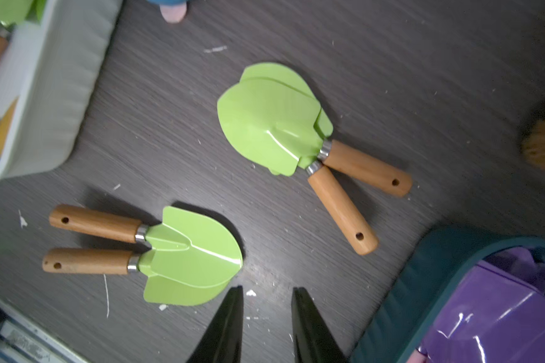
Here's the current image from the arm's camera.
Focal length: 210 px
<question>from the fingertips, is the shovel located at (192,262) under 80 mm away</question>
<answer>Nope</answer>
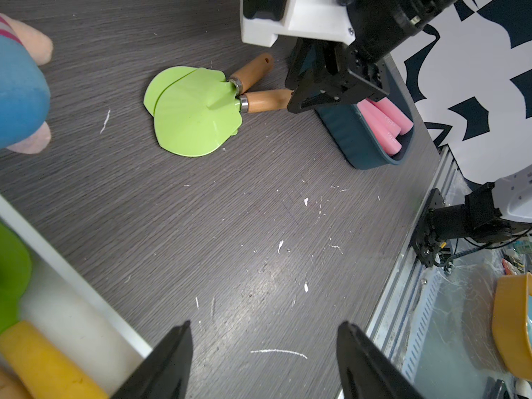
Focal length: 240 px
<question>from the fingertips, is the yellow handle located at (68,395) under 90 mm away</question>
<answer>Nope</answer>
